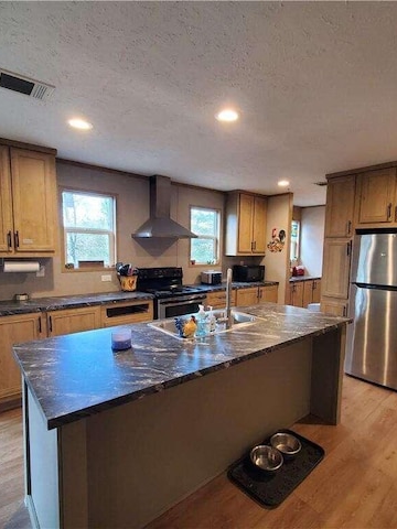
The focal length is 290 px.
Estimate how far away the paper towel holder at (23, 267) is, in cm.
287.1
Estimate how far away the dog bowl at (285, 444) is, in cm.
216.4
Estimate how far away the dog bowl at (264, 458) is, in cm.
200.0
